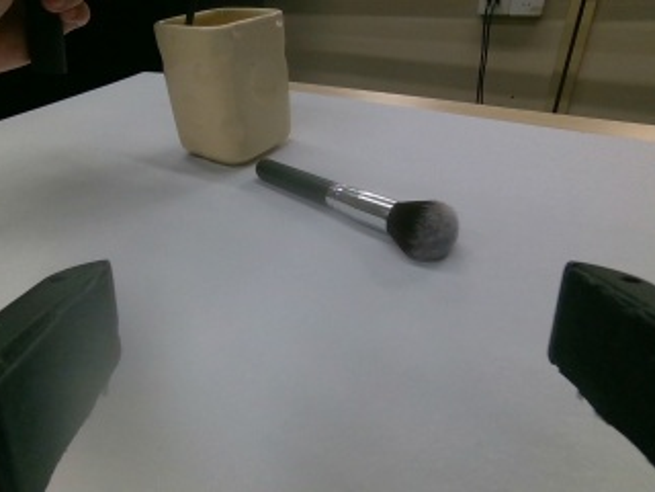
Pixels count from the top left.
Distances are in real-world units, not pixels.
Query: Measure how far pixel column 189, row 232 and pixel column 346, row 33 are from each other. Tell me briefly.
Result: 148.4 centimetres
Query: How far does the camera sit from the powder brush at column 361, row 206? Answer in a sentence.
Result: The powder brush at column 361, row 206 sits about 28.0 centimetres away.
Query: How much distance separates the camera from pixel column 189, row 232? Tell me briefly.
Result: Estimated at 28.9 centimetres.
Query: Does the cup at column 228, row 83 fall at a range of less than 77 centimetres from the camera?
Result: Yep
Query: Distance between the cup at column 228, row 83 and pixel column 635, row 454 please
Answer in a sentence.
Result: My estimate is 30.7 centimetres.
Query: Compare the depth of pixel column 635, row 454 and pixel column 127, row 234. Which is farther? Answer in a sentence.
Result: I'd go with pixel column 127, row 234.
Query: What is the depth separation between pixel column 82, row 261 and pixel column 346, row 33, the farther of the two? Answer in a sentence.
Result: It's 130.2 centimetres deeper.
Query: What is the distance between the camera and pixel column 578, row 283? Answer in a sentence.
Result: That's 8.5 centimetres.
